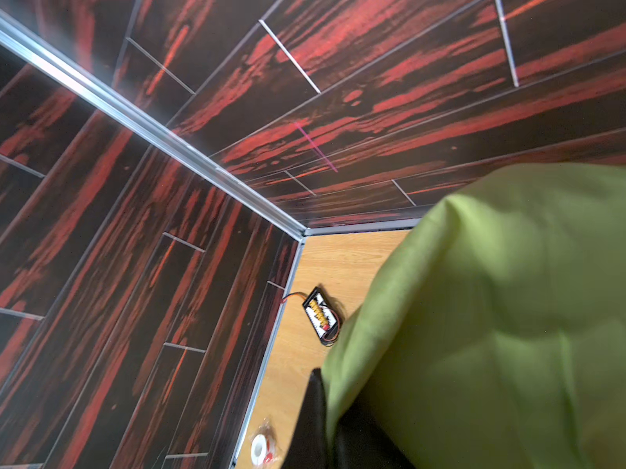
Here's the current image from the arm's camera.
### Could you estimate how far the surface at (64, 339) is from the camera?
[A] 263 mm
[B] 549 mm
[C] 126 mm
B

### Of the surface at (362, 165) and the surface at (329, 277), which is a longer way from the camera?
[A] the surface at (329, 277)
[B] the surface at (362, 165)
A

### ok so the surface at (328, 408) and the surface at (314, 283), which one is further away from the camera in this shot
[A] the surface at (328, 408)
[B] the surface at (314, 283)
B

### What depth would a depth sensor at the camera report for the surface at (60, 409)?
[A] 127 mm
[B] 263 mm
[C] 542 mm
C

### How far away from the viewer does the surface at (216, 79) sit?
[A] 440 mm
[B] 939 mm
A

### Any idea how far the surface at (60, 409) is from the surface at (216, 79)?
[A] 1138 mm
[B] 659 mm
B

